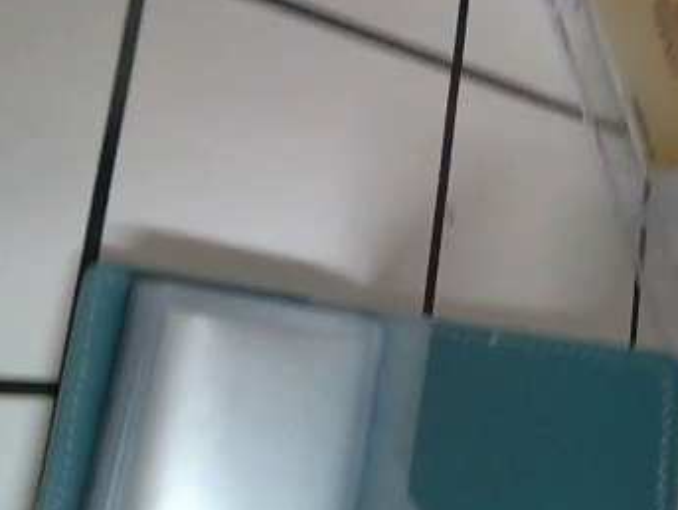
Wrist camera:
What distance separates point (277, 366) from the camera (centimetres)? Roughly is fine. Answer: About 19 cm.
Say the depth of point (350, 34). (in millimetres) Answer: About 210 mm.
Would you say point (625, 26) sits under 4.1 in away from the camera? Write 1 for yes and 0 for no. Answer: 0
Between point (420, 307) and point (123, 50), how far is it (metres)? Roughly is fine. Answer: About 0.11 m.
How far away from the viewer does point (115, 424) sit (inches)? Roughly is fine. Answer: About 7 in.
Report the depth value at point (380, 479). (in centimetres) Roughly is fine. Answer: About 20 cm.
